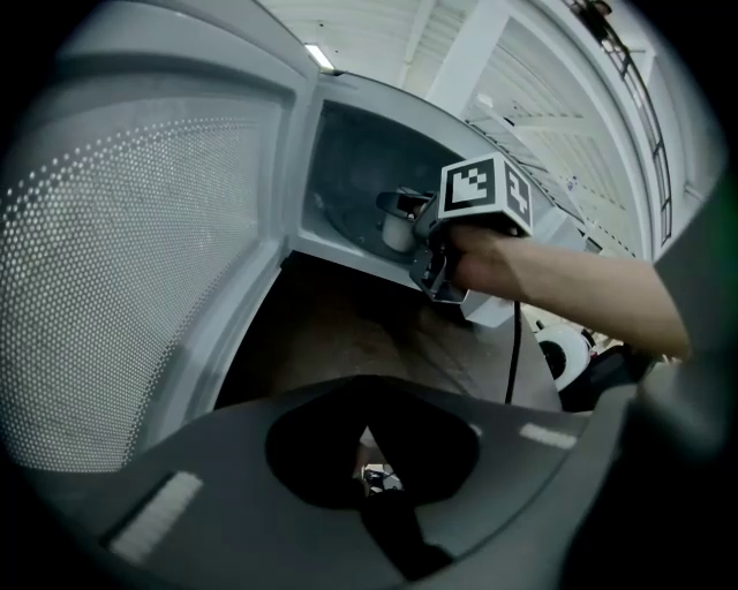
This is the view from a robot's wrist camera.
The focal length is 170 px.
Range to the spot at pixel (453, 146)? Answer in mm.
142mm
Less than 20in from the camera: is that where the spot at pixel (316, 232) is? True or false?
true
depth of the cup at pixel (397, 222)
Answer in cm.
25.3cm
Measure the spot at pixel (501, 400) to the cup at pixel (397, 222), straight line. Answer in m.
0.336m
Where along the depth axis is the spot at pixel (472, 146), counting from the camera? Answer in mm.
137mm
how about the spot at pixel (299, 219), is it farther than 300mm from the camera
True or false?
false
